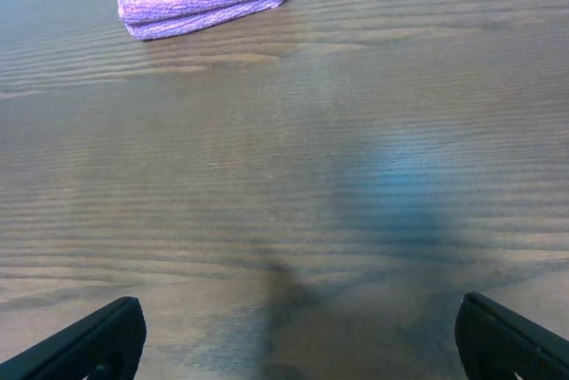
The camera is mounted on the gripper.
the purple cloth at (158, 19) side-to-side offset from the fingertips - Left 12.0 cm.
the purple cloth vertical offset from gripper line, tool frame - Up 7.6 cm.
